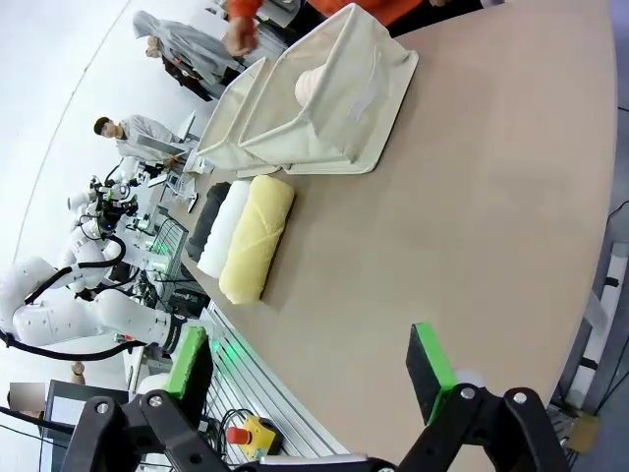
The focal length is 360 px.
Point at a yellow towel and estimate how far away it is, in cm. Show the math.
Location: (260, 225)
Edges: (233, 303), (276, 178)
Size in the image = sqrt((276 - 233)^2 + (303 - 178)^2) = 132 px
Physical size ≈ 22.3 cm
Distance from the camera = focal length * physical size / size in the image = 360 * 22.3 / 132 = 60.8 cm
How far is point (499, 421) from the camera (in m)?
0.090
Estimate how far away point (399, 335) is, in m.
0.352
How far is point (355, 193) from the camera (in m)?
0.496
